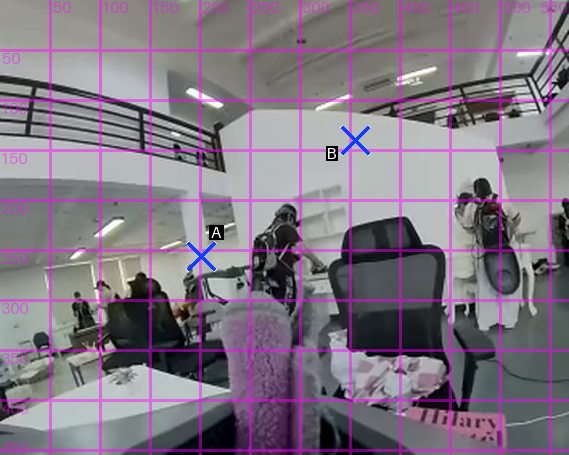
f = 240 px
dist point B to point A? 2.72 meters.
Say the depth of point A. 3.46 meters.
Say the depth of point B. 3.29 meters.
